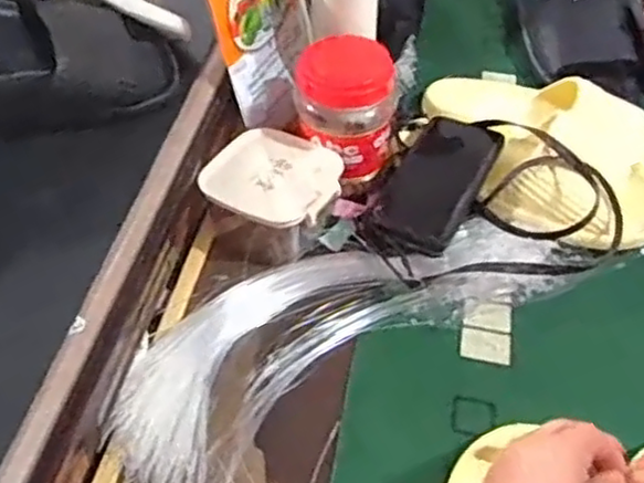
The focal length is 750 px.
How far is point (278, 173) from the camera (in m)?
0.67
